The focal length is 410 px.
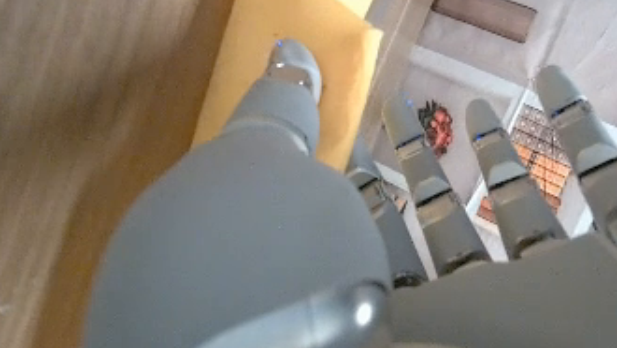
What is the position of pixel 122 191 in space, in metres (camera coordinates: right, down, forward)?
(-0.074, 0.007, 0.191)

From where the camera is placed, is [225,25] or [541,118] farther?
[541,118]

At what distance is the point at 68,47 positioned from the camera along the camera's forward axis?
14.1 centimetres

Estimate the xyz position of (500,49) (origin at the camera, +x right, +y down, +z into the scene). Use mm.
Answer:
(305, -182, 608)

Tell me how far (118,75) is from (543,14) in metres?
0.629

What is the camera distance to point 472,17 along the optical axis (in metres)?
0.631

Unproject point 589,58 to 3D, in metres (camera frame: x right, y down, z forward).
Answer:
(0.417, -0.158, 0.542)

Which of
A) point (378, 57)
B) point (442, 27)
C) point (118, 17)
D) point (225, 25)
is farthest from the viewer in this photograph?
point (442, 27)

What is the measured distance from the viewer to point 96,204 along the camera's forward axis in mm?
181

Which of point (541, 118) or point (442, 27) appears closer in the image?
point (541, 118)

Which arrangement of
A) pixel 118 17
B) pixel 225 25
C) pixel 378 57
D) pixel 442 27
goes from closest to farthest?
pixel 118 17, pixel 225 25, pixel 378 57, pixel 442 27

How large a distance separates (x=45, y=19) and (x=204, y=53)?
7.1 cm

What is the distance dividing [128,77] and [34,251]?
6.3 centimetres

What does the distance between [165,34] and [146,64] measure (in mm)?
13

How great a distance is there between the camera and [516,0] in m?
0.600

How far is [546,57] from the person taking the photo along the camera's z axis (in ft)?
1.878

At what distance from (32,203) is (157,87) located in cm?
5.6

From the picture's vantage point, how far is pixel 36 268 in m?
0.169

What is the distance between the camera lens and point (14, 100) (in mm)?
134

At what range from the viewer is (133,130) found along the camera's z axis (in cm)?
18.1

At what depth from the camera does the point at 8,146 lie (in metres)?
0.140

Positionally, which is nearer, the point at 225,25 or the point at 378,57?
the point at 225,25
